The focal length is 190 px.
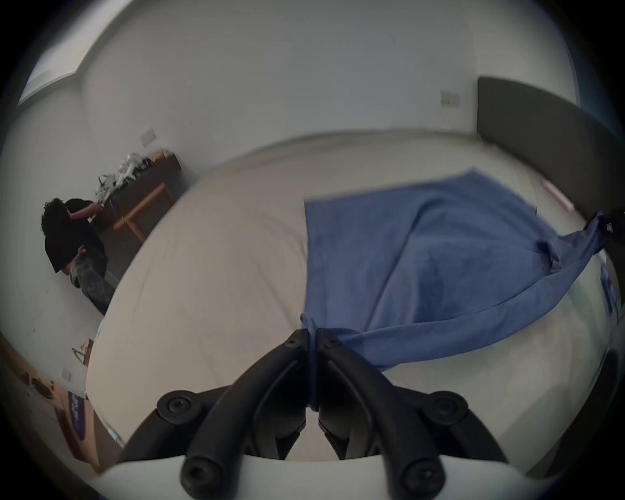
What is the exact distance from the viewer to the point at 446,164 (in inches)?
18.15

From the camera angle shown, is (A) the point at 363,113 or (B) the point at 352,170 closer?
(B) the point at 352,170

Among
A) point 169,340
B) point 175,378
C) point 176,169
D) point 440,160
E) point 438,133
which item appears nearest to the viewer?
point 175,378

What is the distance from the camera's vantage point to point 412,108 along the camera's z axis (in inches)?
32.20

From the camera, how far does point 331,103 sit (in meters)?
0.872

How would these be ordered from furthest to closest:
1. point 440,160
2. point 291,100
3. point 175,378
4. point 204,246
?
point 291,100, point 440,160, point 204,246, point 175,378

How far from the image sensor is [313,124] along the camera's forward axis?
98.1cm

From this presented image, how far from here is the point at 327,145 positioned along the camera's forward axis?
0.721 m

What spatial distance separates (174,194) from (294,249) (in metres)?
1.200

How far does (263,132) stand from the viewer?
1023 millimetres

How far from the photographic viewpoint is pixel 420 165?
1.568ft

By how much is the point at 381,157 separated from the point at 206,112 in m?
1.181

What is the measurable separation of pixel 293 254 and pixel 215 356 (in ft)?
0.698

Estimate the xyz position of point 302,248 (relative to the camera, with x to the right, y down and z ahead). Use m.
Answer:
(-0.019, -0.004, 0.329)

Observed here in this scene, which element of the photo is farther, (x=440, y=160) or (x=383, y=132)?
(x=383, y=132)

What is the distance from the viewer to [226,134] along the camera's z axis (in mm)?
1020

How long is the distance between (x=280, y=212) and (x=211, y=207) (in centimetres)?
28.8

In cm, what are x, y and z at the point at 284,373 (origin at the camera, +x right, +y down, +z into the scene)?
(-1.2, 5.2, 6.8)

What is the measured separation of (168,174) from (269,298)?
1267 mm

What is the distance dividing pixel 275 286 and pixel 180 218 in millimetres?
539

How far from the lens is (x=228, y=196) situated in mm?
567

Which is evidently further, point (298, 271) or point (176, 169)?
point (176, 169)

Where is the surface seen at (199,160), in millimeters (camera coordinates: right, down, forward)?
(-883, -702, 1155)
